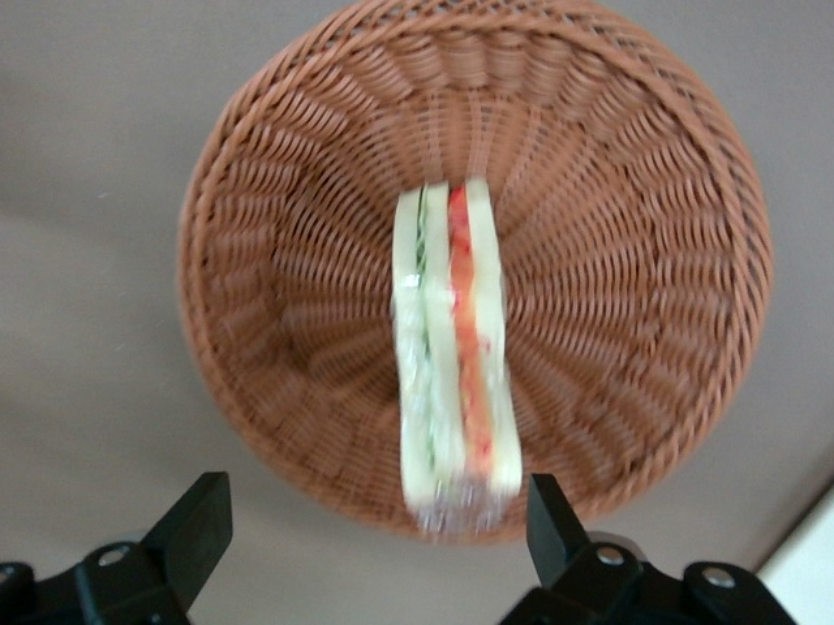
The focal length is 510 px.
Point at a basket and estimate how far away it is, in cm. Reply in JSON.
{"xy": [262, 261], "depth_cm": 29.0}
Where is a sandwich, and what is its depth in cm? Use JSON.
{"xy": [455, 353], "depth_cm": 21.8}
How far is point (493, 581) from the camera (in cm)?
38.3
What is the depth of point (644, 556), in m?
0.366
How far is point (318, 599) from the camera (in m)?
0.403
